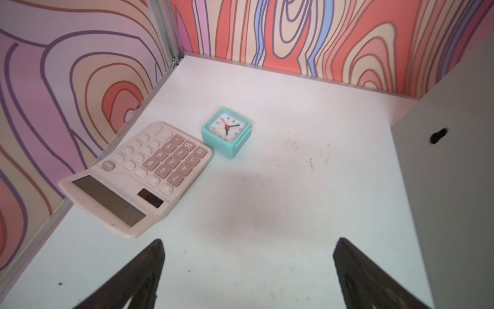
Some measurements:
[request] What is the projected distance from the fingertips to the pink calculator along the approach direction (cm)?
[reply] Approx. 10.9 centimetres.
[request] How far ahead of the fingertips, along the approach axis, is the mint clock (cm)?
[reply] Approx. 19.3 centimetres.
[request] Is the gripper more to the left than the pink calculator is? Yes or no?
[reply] No.
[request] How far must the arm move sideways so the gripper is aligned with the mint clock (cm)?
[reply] Left by 3.0 centimetres.
